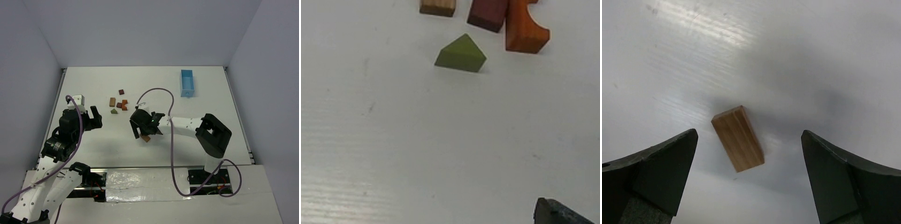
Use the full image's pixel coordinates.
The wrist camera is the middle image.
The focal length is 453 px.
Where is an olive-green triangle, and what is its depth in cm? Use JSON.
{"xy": [460, 54], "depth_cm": 36.0}
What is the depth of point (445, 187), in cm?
36.4
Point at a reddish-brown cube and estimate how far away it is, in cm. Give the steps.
Pixel: (487, 9)
Opposite edges: (471, 4), (504, 15)
Size in the image = sqrt((504 - 471)**2 + (15 - 4)**2) = 35 px
Real size ~ 3.0 cm
Distance = focal length * real size / size in the image = 453 * 3.0 / 35 = 38.8 cm
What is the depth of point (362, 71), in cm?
37.3
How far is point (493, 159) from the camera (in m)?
0.38
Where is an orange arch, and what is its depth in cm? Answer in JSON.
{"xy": [525, 13], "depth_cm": 37.6}
